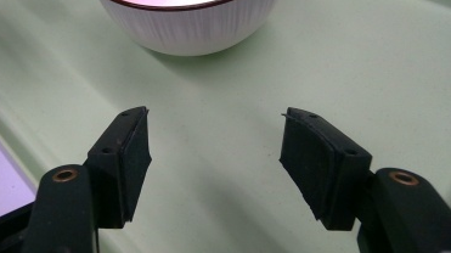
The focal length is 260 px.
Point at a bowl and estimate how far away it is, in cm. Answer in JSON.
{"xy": [189, 12], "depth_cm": 11.6}
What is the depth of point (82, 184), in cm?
6.4
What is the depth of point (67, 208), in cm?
5.7
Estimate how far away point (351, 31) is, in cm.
17.9
